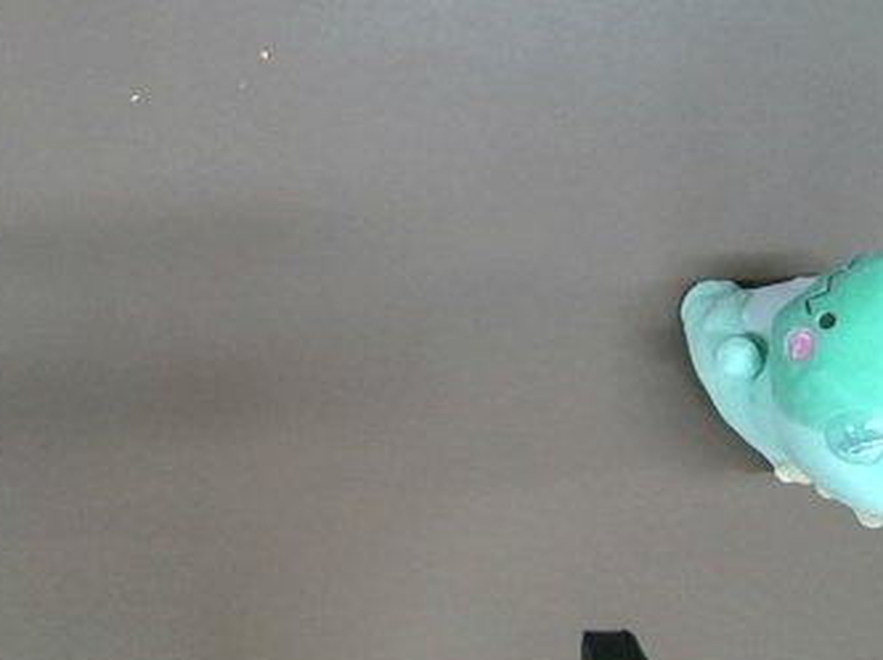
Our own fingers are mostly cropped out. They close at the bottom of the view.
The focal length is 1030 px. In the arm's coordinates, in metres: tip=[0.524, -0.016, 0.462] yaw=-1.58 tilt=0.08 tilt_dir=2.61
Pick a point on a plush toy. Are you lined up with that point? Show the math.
Plush toy: pixel (849, 385)
Spot straight below the gripper: (355, 233)
Gap right in the picture: about 0.229 m
Gap up in the picture: about -0.047 m
Picture right, in the arm's axes = (cos(yaw), sin(yaw)) = (cos(-1.58), sin(-1.58)) = (-0.009, -1.000)
Picture up, in the arm's axes = (-sin(yaw), cos(yaw)) = (1.000, -0.009)
Move = gap right * picture right + gap up * picture up = 0.229 * (-0.009, -1.000) + (-0.047) * (1.000, -0.009) = (-0.049, -0.229) m
New position = tip + move = (0.524, -0.016) + (-0.049, -0.229) = (0.475, -0.245) m
Length of the move = sqrt((-0.049)^2 + (-0.229)^2) = 0.234 m
Lined up (within 0.02 m)? 0.234 >= 0.02, so no
